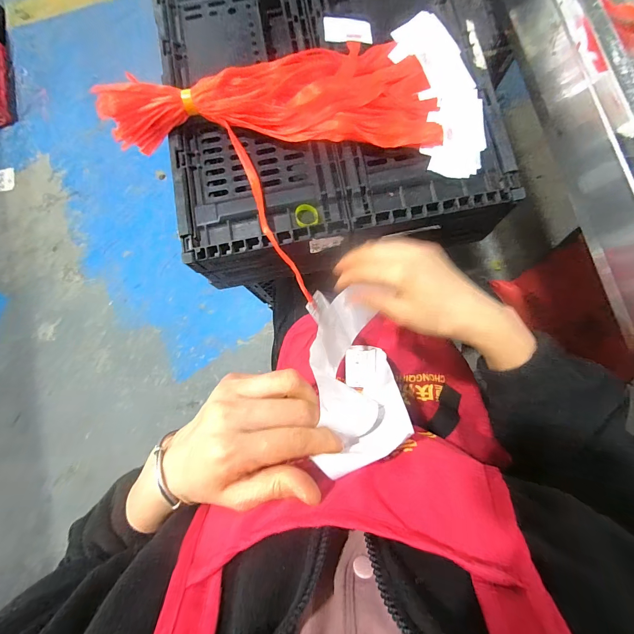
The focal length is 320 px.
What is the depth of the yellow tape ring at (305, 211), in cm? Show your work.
Opposite edges: (294, 216), (319, 216)
True size ≈ 3.0 cm
Size in the image = 319 − 294 = 25 px
Depth = focal length × true size ÷ size in the image = 320 × 3.0 ÷ 25 = 38.4 cm
